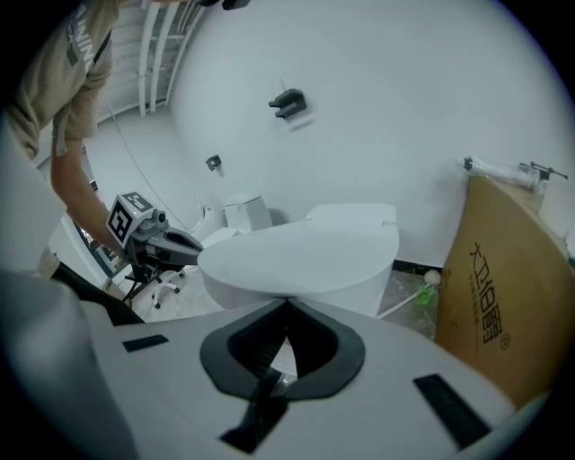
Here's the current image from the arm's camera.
Depth comparison between the spot at pixel [229, 230] and the spot at pixel [219, 225]: which is farther? Tell me briefly. It's the spot at pixel [219, 225].
What's farther from the viewpoint: the spot at pixel [222, 154] or the spot at pixel [257, 113]? Tell me briefly. My answer is the spot at pixel [222, 154].
Between the spot at pixel [191, 267] and the spot at pixel [219, 225], what's the distance in cm? Tell me briefly. Straight line: 106.2 cm.
What's the distance from my viewpoint to the spot at pixel [172, 293] in cm? Tell me briefly. Close to 122.8 cm.
checking depth order, the spot at pixel [399, 303] or the spot at pixel [191, 267] nearer the camera? Tell me briefly. The spot at pixel [399, 303].
Could you tell me how far apart the spot at pixel [222, 154] and the spot at pixel [257, 113] really are in cm? Tell me briefly. roughly 68.0 cm
